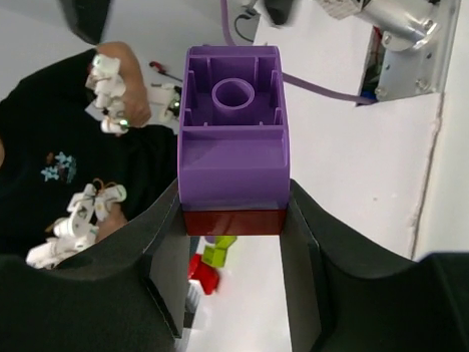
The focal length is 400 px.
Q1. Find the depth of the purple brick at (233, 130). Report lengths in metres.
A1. 0.113

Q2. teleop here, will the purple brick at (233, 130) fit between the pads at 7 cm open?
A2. Yes

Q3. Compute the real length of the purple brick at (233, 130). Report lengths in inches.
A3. 2.1

